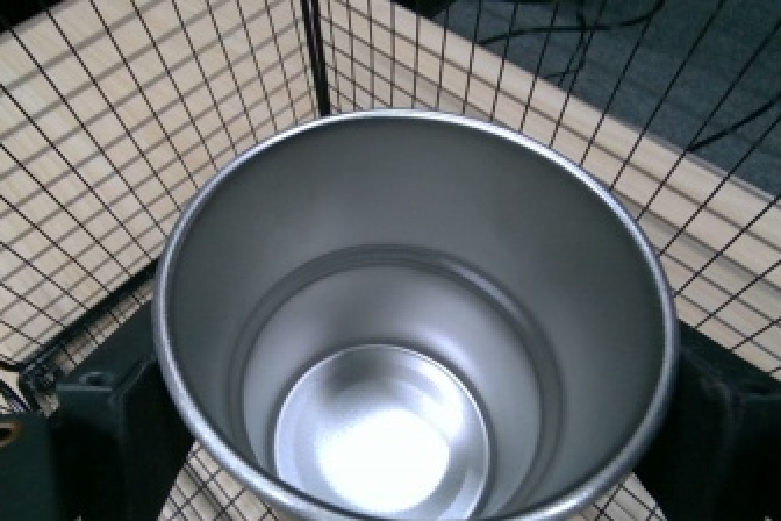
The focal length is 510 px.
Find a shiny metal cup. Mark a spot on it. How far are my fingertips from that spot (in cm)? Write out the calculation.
Where the fingertips would meet: pixel (385, 308), depth ≈ 11.2 cm
Shiny metal cup: pixel (417, 340), depth ≈ 12.8 cm
Forward = object depth - fingertip depth = 12.8 - 11.2 = 1.6 cm
Right of the fingertips ≈ 0.9 cm
Down from the fingertips ≈ 0.9 cm
Total distance = √(forward² + right² + down²) = √(1.6² + 0.9² + 0.9²) = 2.0 cm
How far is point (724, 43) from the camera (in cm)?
134.1
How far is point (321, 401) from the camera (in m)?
0.12
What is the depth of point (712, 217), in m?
0.25
